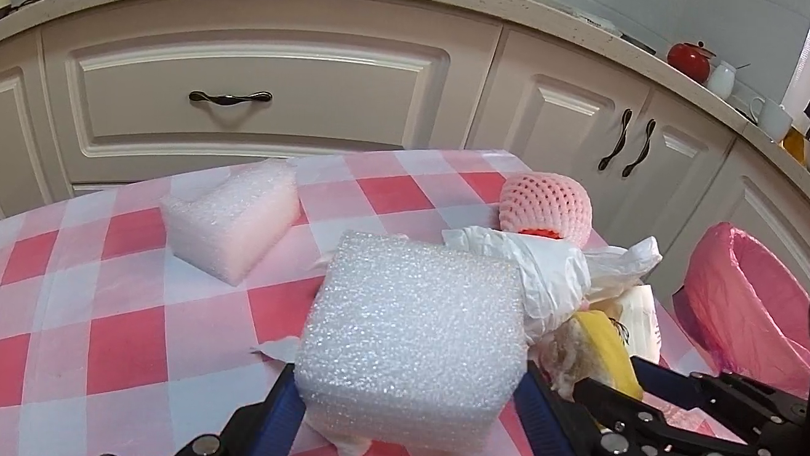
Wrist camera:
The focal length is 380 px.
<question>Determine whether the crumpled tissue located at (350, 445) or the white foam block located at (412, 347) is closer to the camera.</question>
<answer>white foam block</answer>
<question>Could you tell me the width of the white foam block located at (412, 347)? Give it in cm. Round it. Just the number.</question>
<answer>7</answer>
